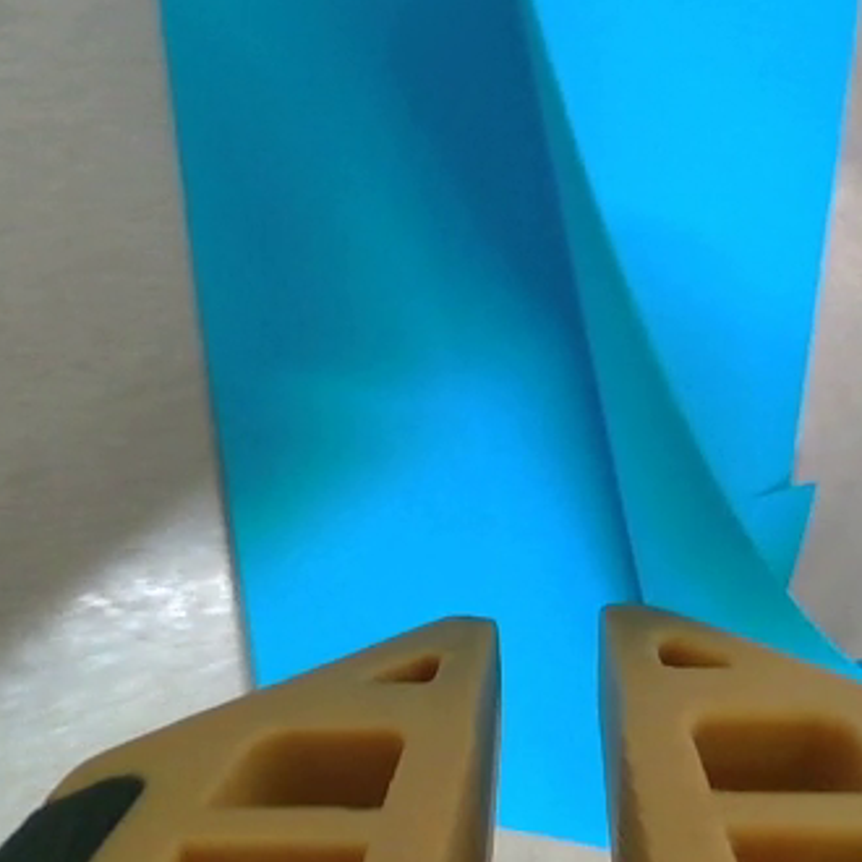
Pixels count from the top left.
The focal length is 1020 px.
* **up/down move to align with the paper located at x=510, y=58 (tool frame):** 5 centimeters up
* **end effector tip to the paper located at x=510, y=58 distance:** 6 centimeters
